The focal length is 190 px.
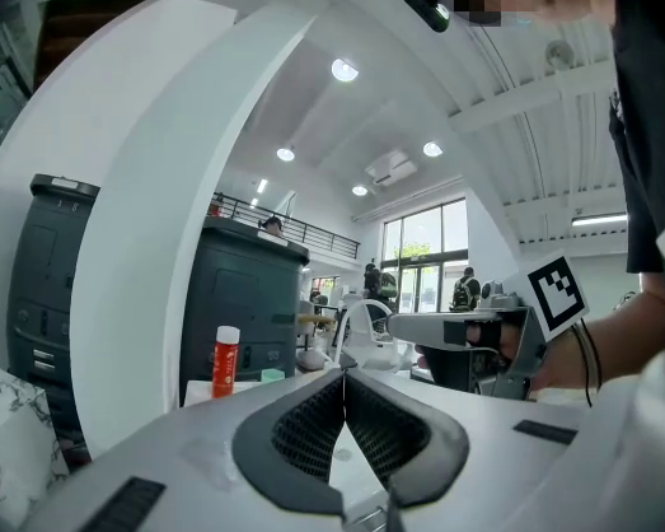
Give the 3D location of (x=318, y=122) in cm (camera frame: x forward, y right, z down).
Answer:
(423.0, -36.7, -360.1)

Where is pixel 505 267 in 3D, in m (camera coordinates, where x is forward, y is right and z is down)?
(3.271, 3.701, 0.001)

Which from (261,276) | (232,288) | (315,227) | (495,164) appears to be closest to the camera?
(232,288)

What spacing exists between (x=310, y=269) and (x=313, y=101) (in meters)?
5.152

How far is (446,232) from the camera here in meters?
4.774

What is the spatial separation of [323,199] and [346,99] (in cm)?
330.1

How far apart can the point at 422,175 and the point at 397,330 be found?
6.066 meters

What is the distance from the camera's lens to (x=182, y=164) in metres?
0.316

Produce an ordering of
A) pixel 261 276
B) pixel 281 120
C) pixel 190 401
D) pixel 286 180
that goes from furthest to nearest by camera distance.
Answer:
pixel 286 180
pixel 281 120
pixel 261 276
pixel 190 401

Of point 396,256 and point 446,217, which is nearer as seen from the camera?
point 446,217

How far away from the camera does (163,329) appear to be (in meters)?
0.285

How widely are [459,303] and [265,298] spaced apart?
312.8cm

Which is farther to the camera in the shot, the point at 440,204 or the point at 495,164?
the point at 440,204

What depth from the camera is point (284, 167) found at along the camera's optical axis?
5574mm

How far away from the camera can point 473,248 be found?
392.2cm

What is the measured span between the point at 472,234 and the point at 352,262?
4.099 meters

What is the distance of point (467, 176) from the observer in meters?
1.818

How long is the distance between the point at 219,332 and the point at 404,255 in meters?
6.033

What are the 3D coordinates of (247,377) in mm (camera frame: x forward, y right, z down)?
(635, -329, 422)

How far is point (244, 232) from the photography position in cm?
62.3

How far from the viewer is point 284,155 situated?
15.731 ft

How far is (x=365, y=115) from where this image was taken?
3.795m

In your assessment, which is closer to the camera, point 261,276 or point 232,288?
point 232,288
